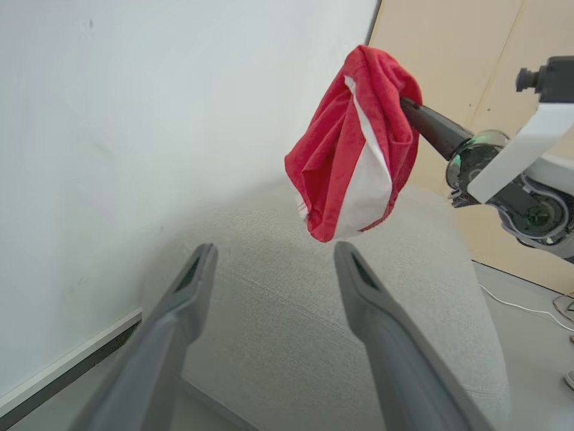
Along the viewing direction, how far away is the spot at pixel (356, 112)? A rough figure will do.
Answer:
24 centimetres
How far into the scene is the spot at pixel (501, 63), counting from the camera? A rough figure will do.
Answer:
139 centimetres
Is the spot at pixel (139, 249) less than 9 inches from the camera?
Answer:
no
